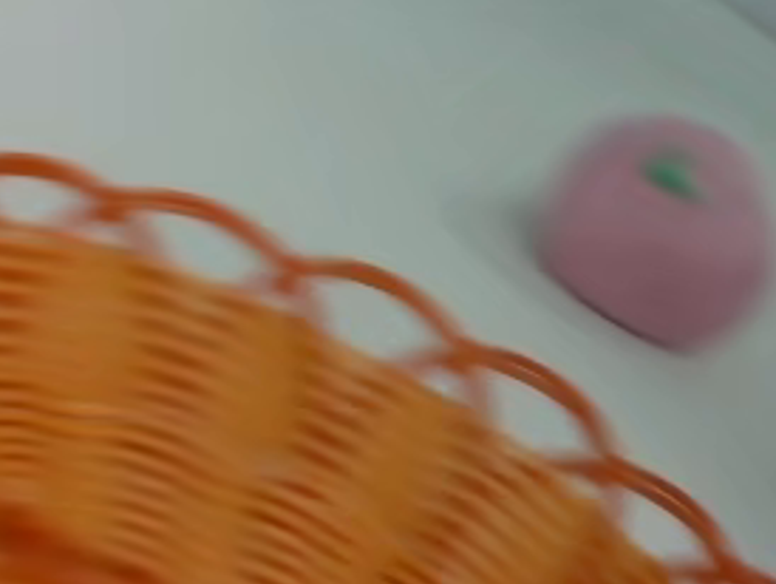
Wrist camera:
distance between the peach located at (658, 233) and the basket located at (244, 525) (centimetres): 19
breadth of the peach located at (658, 233) (centimetres): 6
